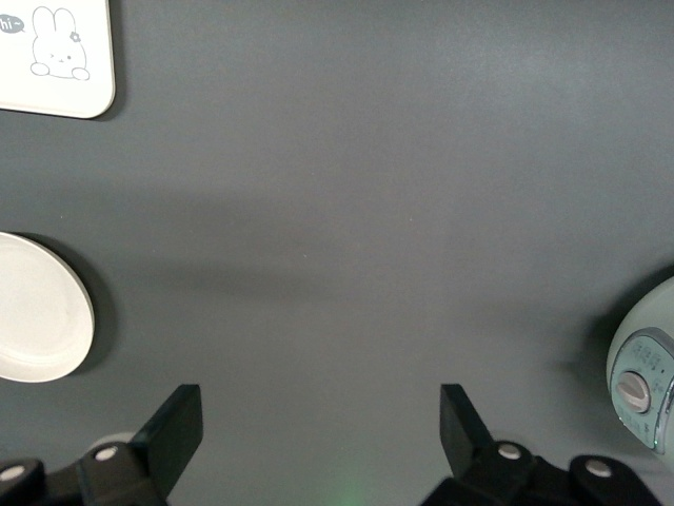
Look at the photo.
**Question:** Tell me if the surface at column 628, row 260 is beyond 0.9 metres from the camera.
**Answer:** no

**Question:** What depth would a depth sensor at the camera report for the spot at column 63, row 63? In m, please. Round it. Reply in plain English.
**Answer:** Along the camera's viewing axis, the spot at column 63, row 63 is 0.40 metres out.

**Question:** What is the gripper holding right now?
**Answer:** Nothing

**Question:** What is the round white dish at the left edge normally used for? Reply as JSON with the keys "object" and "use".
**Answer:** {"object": "round white dish", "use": "holding or serving food"}

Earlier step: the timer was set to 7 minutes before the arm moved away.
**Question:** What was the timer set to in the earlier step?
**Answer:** 7 minutes

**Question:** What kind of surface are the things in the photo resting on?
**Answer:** They are resting on a plain, smooth grey surface.

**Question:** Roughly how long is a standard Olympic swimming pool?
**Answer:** 50 metres

